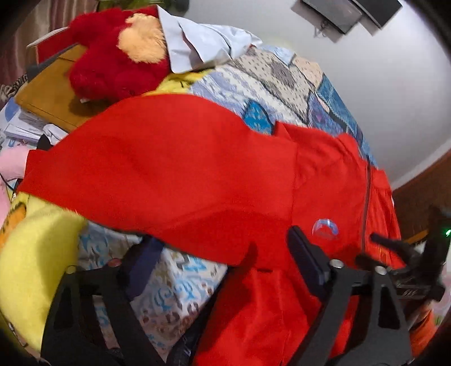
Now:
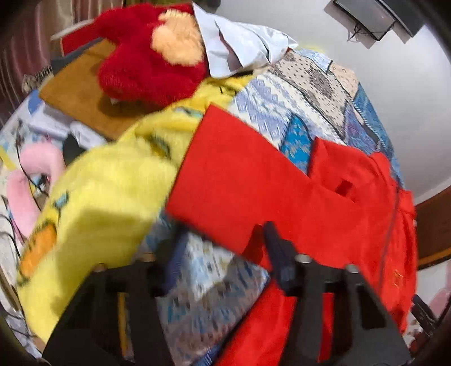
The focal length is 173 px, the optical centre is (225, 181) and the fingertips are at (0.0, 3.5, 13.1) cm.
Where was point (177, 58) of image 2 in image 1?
[141, 57]
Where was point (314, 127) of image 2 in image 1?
[274, 112]
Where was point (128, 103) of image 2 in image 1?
[97, 102]
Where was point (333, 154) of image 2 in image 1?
[296, 136]
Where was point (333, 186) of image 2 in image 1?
[298, 165]
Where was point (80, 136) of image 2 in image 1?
[53, 137]
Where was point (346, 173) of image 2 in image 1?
[311, 153]
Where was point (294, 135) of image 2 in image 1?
[252, 119]
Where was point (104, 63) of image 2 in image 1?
[75, 65]
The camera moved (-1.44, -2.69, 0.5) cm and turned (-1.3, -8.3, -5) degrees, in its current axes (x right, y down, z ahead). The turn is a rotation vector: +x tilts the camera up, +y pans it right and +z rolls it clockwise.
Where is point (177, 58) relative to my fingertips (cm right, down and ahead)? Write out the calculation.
Same point in image 1: (141, 57)
Lens distortion: too large to triangulate
Depth ≈ 20.1 cm
Right of the camera ≈ -7.1 cm
Down from the camera ≈ -18.2 cm
Offset = (right, down, depth) − fingertips = (-7.1, -18.2, 20.1) − (0.0, 3.5, 13.1) = (-7.1, -21.7, 7.0) cm
Is that point where the fingertips would close? no
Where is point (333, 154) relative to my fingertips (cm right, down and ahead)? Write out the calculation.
Same point in image 1: (296, 136)
Lens distortion: large, but it has little effect on this depth
Without the rotation = (296, 136) rotated by (1.3, 8.3, 5) degrees = (332, 136)
Disparity in y = 136 − 154 = -18 px
Pixels from centre = 136 − 181 = -45 px
Depth = (focal length × move down − pixels from centre × move ahead) ÷ disparity = (173 × (-2.69) − (-45) × 0.5) ÷ (-18) = (-465.37 − (-22.5)) ÷ (-18) = -442.87 ÷ (-18) = 24.6 cm
Right of the camera ≈ 18.1 cm
Down from the camera ≈ -4.6 cm
Offset = (right, down, depth) − fingertips = (18.1, -4.6, 24.6) − (0.0, 3.5, 13.1) = (18.1, -8.1, 11.5) cm
Is that point where the fingertips would close? no
